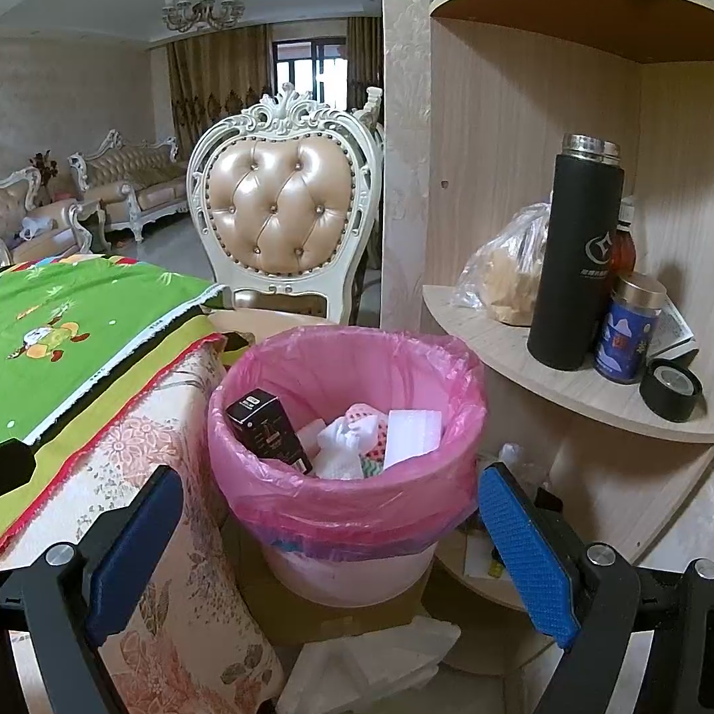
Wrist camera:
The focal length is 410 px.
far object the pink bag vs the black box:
the pink bag
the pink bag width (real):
206 mm
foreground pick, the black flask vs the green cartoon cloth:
the black flask
